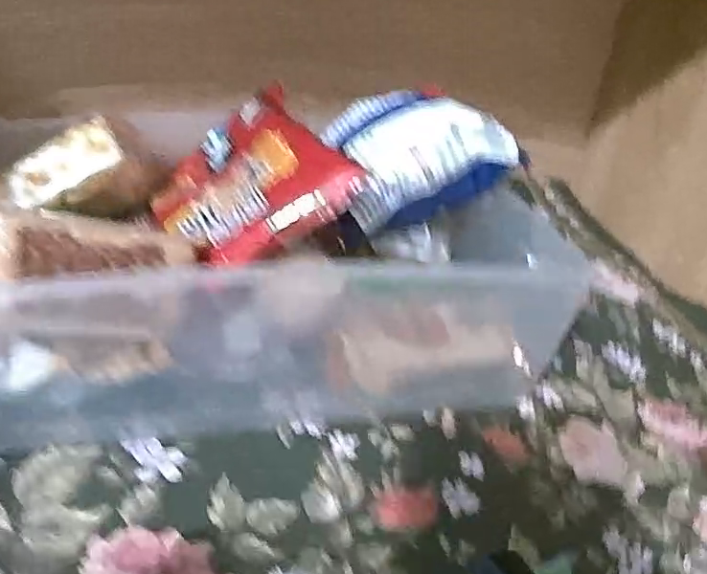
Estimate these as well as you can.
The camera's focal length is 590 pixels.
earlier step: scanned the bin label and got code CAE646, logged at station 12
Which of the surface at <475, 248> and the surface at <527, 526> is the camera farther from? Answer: The surface at <475, 248>, I'd say.
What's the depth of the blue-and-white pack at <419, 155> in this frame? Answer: 10.0 in, roughly.
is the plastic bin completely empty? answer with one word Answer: no
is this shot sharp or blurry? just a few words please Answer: blurry, low detail
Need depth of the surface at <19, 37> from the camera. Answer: Roughly 11.7 in from the viewpoint.
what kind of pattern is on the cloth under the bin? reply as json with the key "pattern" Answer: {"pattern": "floral"}
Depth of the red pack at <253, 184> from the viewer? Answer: I'd estimate 8.9 in.
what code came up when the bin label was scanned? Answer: the bin label scanned as CAE646.
